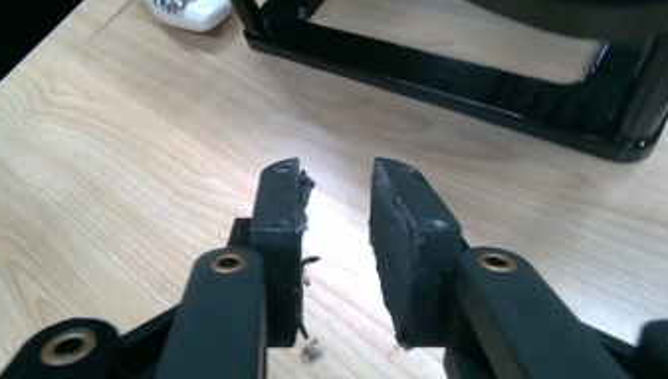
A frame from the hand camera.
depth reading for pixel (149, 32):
38.2 cm
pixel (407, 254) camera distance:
8.2 cm
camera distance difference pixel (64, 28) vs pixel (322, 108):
14.8 cm
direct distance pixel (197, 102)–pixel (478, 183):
21.0 cm
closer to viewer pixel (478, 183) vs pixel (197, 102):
pixel (478, 183)
